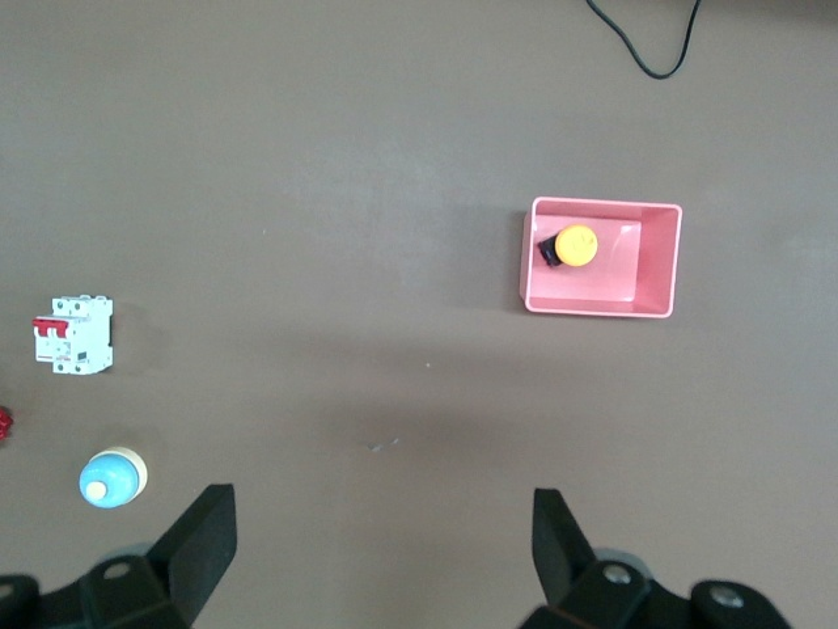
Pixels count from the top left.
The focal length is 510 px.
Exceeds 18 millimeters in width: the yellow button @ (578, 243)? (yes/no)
Yes
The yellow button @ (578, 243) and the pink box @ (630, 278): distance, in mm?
119 millimeters
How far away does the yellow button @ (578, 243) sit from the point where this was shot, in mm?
474 millimeters
